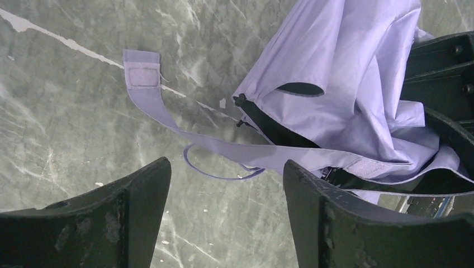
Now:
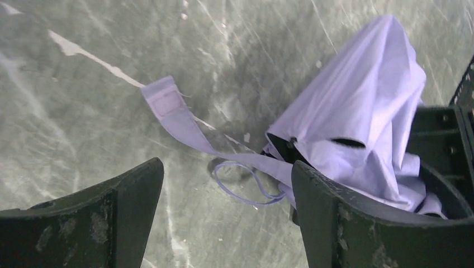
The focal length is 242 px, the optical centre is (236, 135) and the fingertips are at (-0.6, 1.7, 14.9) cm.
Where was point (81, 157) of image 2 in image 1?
[51, 133]
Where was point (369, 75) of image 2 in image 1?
[328, 4]
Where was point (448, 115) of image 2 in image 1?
[462, 45]
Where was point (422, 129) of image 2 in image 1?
[430, 68]
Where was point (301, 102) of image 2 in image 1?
[261, 54]
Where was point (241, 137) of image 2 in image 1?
[216, 103]
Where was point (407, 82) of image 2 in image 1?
[386, 6]
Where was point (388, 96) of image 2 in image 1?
[363, 28]
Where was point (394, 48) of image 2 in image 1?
out of view
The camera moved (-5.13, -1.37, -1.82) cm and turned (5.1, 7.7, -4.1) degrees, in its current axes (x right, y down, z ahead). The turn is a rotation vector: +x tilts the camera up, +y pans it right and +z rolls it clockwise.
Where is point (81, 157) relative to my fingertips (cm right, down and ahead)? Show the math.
Same point in image 1: (51, 133)
Lens distortion: small
Corrected for the turn = (51, 133) rotated by (-5.1, -7.7, 4.1) degrees = (-7, 140)
Shift in x = -7 - 81 = -88 px
Pixels from centre = -7 - 236 = -243 px
Depth = (focal length * move right - pixels from centre * move ahead) / shift = (242 * (-5.13) - (-243) * (-1.82)) / (-88) = (-1241.46 - 442.26) / (-88) = -1683.72 / (-88) = 19.1 cm
Right of the camera = (x - centre x) * depth / focal length = (81 - 236) * 19.1 / 242 = -12.2 cm
Down from the camera = (y - centre y) * depth / focal length = (157 - 135) * 19.1 / 242 = 1.7 cm
Offset = (right, down, depth) - fingertips = (-12.2, 1.7, 19.1) - (-0.6, 1.7, 14.9) = (-11.6, 0.0, 4.2) cm
Is that point where the fingertips would close? no
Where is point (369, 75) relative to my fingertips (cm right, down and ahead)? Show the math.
Same point in image 1: (328, 4)
Lens distortion: small
Corrected for the turn = (328, 4) rotated by (-5.1, -7.7, 4.1) degrees = (297, 40)
Shift in x = 297 - 369 = -72 px
Pixels from centre = 297 - 236 = 61 px
Depth = (focal length * move right - pixels from centre * move ahead) / shift = (242 * (-5.13) - 61 * (-1.82)) / (-72) = (-1241.46 - (-111.02)) / (-72) = -1130.44 / (-72) = 15.7 cm
Right of the camera = (x - centre x) * depth / focal length = (369 - 236) * 15.7 / 242 = 8.6 cm
Down from the camera = (y - centre y) * depth / focal length = (75 - 135) * 15.7 / 242 = -3.9 cm
Offset = (right, down, depth) - fingertips = (8.6, -3.9, 15.7) - (-0.6, 1.7, 14.9) = (9.2, -5.6, 0.8) cm
Is that point where the fingertips would close? no
